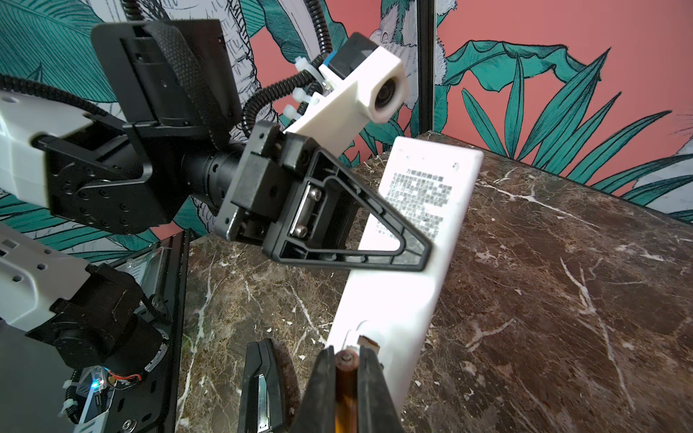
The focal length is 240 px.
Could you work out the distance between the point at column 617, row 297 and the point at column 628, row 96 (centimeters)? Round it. 30
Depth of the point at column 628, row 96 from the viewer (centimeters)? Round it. 37
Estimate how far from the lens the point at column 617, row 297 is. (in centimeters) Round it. 29
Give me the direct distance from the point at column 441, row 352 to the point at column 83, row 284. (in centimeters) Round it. 42
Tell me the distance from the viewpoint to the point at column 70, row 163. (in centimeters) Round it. 16
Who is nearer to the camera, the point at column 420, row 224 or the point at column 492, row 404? point at column 420, row 224
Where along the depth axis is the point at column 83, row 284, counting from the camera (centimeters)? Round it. 27
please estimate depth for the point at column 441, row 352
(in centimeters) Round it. 29
